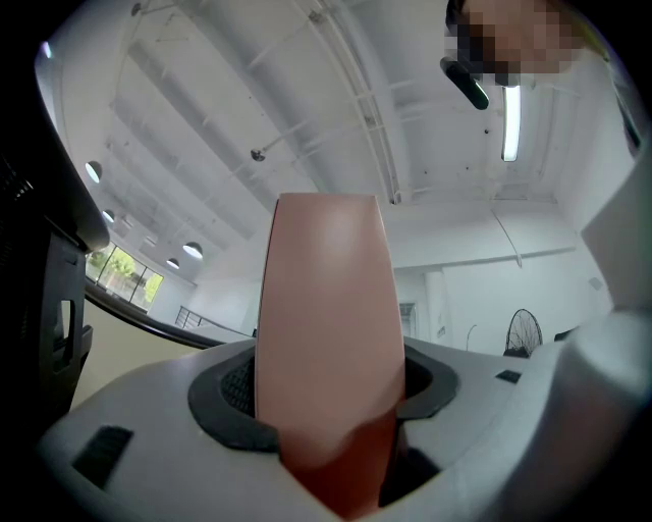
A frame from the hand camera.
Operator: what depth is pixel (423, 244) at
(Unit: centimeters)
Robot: About 181.5 centimeters
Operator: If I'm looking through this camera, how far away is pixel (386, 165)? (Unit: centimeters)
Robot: About 188.1 centimeters
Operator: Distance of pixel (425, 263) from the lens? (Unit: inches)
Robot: About 65.9 inches
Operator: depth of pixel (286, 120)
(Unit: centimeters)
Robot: About 178.6 centimeters
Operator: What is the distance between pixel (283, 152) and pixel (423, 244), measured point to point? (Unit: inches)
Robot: About 101.1 inches
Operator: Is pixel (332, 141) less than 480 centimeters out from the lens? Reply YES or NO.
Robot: YES
